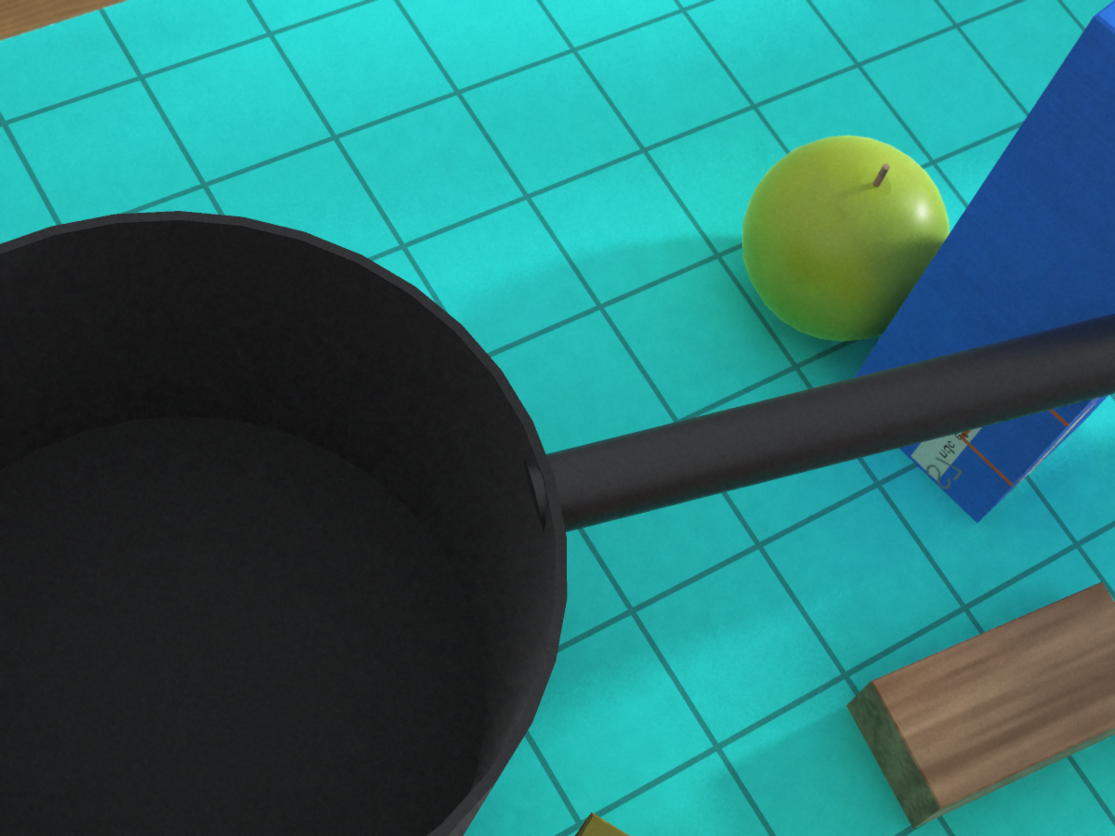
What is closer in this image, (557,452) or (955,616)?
(557,452)

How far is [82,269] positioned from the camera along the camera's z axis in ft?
1.620

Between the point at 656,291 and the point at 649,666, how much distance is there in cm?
14.5

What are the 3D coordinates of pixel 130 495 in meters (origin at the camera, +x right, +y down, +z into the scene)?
(-0.137, 0.025, 0.563)

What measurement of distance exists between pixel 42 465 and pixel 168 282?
9.2cm

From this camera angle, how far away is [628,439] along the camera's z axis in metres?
0.475

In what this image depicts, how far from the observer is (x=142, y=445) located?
22.53 inches

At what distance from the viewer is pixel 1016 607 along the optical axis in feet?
1.987

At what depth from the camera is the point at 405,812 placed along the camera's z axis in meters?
0.531

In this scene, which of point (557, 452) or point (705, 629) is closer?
point (557, 452)

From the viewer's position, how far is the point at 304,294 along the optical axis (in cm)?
51.1

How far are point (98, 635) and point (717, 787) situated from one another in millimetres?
199

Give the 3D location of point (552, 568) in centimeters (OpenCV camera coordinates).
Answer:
(-0.1, 4.0, 46.0)

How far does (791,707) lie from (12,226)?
0.312 meters

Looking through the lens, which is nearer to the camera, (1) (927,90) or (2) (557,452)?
(2) (557,452)

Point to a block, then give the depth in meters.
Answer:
(993, 705), 0.559 meters

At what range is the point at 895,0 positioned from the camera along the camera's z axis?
0.729 metres

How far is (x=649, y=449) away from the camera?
1.547 ft
